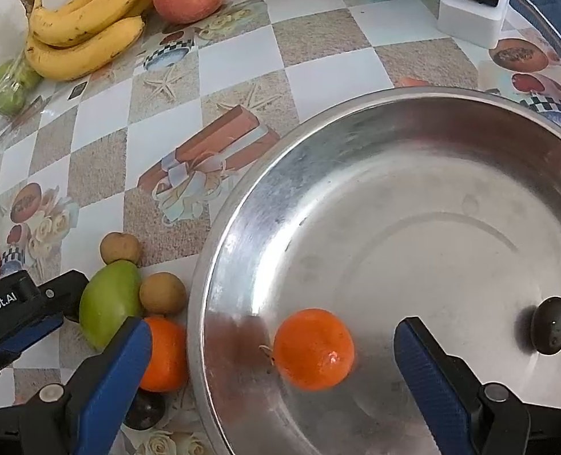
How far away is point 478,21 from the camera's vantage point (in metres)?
0.190

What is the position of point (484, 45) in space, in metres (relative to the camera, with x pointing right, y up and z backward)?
(0.153, 0.136, -0.204)

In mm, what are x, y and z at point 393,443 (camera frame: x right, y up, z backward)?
(55, -104, -140)

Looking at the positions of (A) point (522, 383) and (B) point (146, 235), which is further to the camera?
(B) point (146, 235)

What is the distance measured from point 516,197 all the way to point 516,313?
63mm

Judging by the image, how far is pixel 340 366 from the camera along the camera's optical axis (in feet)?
0.451

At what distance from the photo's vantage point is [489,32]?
7.56 inches

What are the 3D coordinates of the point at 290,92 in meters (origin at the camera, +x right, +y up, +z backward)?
(0.007, 0.092, -0.227)

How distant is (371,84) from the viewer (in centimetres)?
21.4

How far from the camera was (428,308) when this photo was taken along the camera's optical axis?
0.525 feet

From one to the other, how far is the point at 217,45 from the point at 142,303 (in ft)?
0.711

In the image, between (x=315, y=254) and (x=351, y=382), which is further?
(x=315, y=254)

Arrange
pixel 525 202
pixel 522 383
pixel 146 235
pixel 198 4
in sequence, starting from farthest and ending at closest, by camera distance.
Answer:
pixel 198 4 > pixel 146 235 > pixel 525 202 > pixel 522 383

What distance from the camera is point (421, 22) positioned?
22.7 cm

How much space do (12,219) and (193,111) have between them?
214mm

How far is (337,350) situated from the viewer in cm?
13.9

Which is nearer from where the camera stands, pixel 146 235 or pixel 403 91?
pixel 403 91

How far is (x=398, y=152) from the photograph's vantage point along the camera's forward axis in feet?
0.605

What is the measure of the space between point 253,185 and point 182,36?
217 mm

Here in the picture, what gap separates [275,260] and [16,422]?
14.4 cm

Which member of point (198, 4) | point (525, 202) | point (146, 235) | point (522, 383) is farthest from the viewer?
point (198, 4)

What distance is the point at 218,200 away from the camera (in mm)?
213

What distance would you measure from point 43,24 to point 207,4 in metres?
0.194
